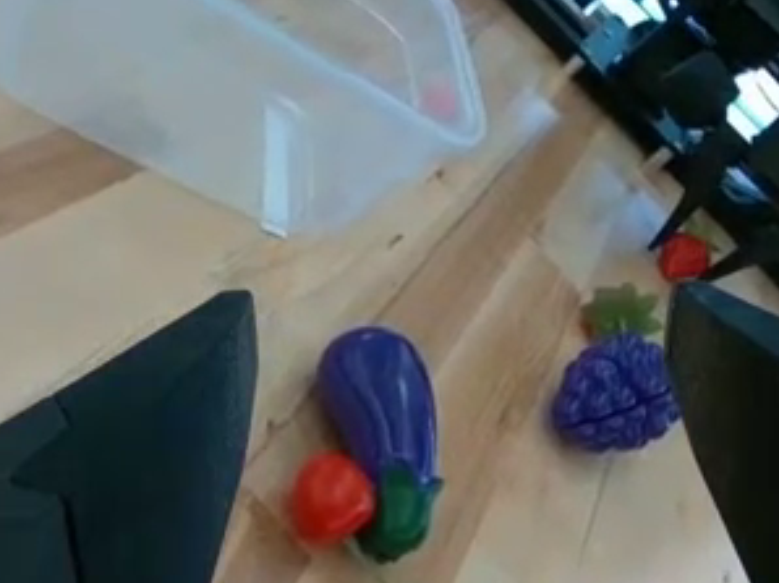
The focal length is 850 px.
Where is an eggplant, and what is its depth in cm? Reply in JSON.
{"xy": [375, 377], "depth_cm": 27.9}
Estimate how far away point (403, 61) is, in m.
0.373
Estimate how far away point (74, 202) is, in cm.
27.5
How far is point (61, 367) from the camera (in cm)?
23.4
